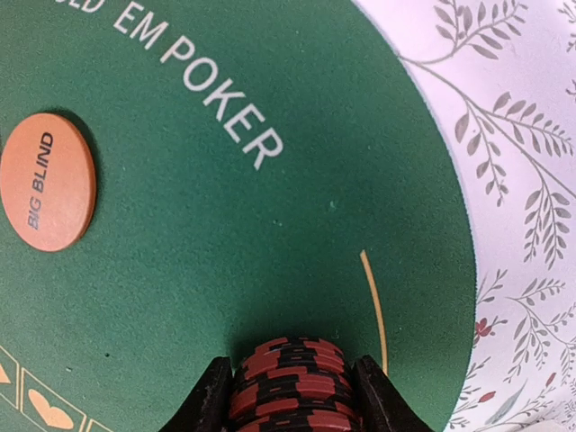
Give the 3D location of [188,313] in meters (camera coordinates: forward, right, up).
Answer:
(0.094, -0.033, -0.033)

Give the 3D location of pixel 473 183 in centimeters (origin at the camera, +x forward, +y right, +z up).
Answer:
(8.9, 6.1, 1.0)

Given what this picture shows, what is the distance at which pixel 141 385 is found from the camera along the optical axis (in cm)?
10.1

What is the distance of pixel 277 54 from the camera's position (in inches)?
3.09

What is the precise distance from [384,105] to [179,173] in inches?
2.45

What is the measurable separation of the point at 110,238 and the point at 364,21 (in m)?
0.104

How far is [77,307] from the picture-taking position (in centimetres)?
9.4

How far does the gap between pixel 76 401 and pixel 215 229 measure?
12.1 centimetres

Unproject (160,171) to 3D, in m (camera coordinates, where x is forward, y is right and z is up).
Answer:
(0.085, -0.038, 0.013)

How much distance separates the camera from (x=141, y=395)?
10.3cm

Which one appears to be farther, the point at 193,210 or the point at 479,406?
the point at 479,406

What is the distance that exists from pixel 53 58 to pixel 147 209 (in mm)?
67

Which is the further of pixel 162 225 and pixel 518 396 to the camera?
pixel 518 396

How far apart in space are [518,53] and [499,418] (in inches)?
6.90

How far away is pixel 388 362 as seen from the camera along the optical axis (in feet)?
0.326

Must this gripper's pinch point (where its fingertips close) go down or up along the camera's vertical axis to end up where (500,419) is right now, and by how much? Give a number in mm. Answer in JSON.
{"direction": "down", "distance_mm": 61}

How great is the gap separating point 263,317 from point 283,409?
3.5 cm

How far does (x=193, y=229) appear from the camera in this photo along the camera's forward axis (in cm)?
8.8

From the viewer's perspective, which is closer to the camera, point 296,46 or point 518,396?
point 296,46

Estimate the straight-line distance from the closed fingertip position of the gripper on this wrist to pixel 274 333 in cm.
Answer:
1.5

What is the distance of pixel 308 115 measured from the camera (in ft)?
0.270

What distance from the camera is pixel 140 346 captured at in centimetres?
9.7

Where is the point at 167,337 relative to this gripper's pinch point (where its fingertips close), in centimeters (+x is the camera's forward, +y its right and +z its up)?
(0.3, -4.4, 1.0)

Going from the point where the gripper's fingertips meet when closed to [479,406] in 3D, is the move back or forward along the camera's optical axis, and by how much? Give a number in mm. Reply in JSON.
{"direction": "forward", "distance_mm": 17}

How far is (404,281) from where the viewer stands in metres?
0.093
